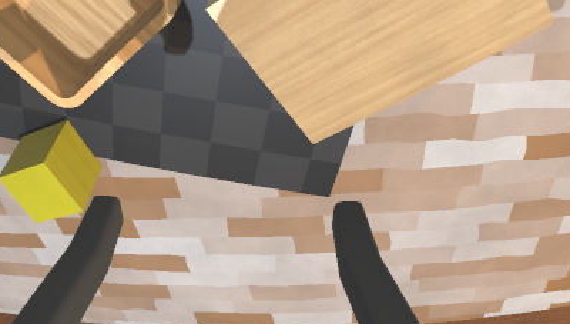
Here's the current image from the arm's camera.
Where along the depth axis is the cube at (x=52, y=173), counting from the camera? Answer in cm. 23.2 centimeters
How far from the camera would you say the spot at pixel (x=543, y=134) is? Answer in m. 0.250 meters
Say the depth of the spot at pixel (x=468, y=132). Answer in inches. 9.8 inches
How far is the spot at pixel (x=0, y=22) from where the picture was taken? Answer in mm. 195 millimeters
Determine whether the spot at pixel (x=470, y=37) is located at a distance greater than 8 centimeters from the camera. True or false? True
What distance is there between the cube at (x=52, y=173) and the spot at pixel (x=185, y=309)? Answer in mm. 165 millimeters
